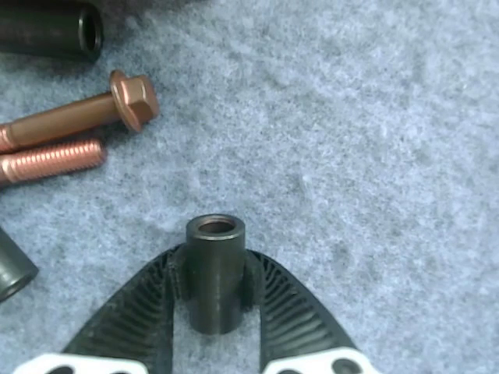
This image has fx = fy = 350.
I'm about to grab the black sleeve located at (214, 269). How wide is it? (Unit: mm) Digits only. 21
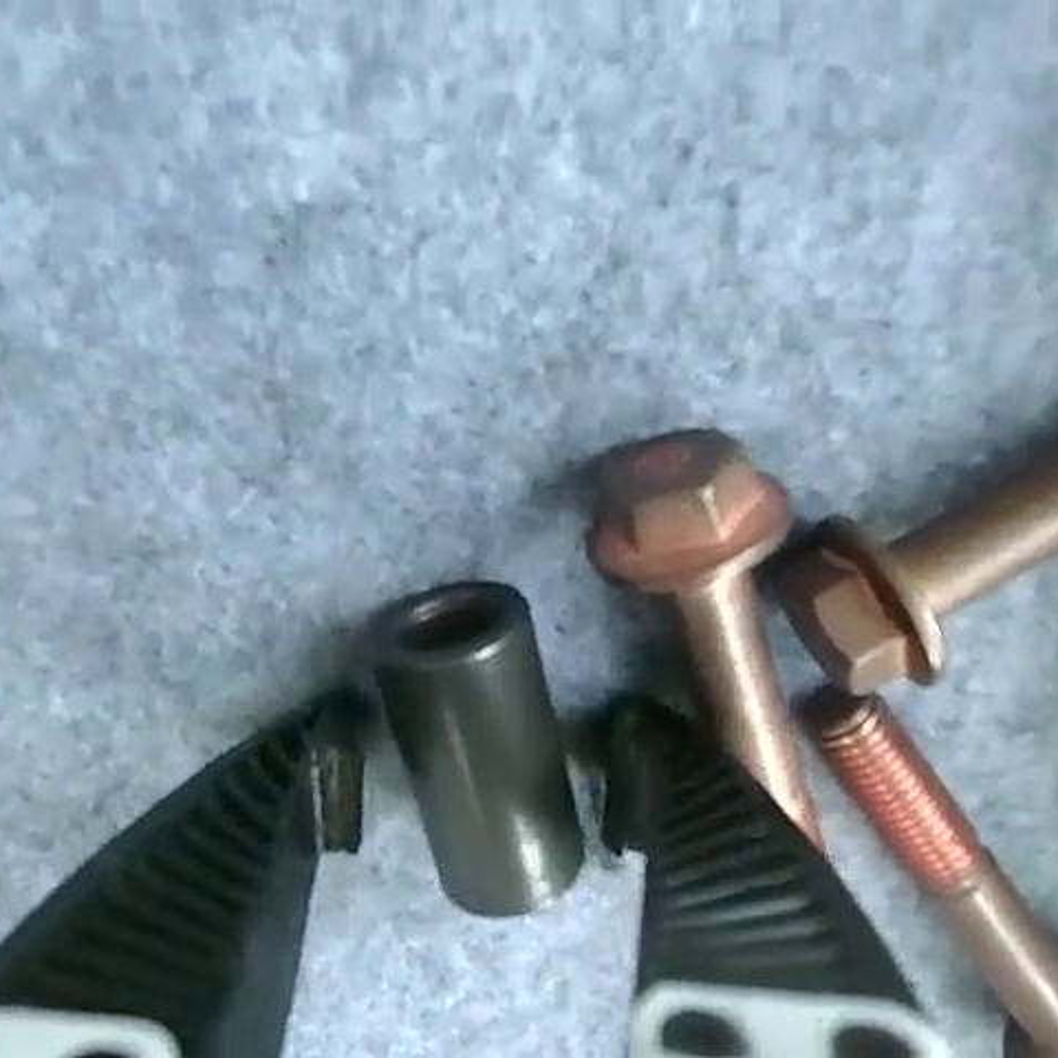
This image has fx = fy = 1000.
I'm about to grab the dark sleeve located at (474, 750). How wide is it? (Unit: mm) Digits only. 19
